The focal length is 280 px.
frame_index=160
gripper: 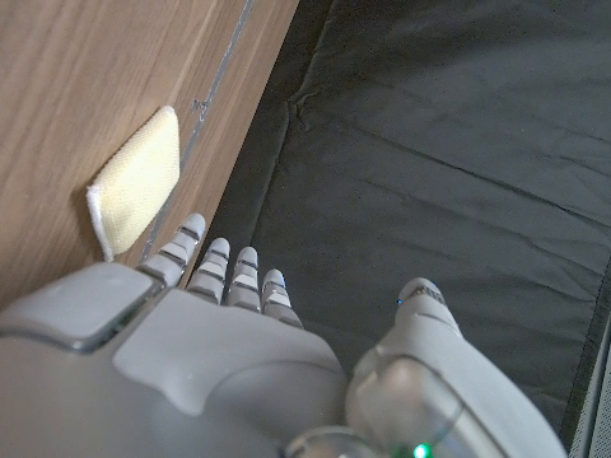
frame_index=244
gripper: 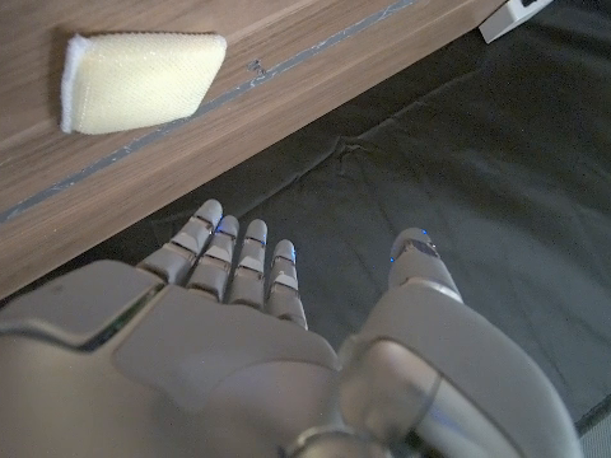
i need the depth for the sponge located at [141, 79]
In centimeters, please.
16.9 cm.

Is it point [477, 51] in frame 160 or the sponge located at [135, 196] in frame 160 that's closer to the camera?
The sponge located at [135, 196] in frame 160.

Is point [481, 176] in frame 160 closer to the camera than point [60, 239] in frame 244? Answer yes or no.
No.

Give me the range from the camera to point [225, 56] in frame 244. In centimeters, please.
23.2 cm.

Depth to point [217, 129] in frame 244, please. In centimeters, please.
34.5 cm.

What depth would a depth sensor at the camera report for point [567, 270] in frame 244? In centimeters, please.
70.2 cm.

